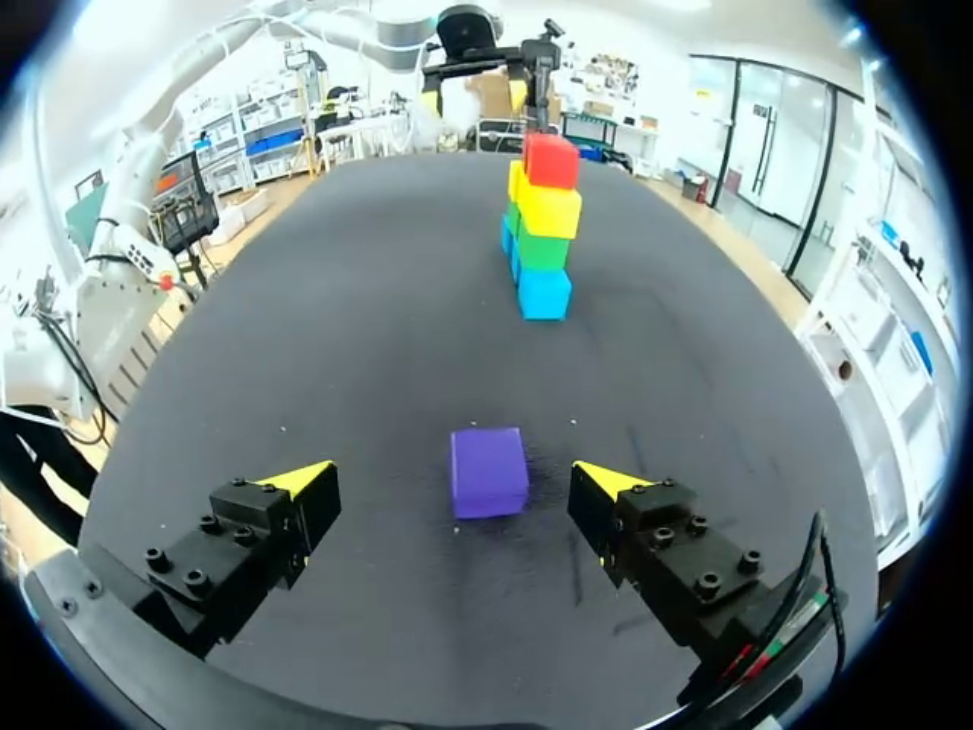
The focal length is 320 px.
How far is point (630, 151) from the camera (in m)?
3.395
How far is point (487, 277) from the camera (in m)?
0.260
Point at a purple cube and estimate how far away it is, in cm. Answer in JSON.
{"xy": [490, 470], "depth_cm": 11.7}
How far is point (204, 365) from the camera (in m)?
0.196
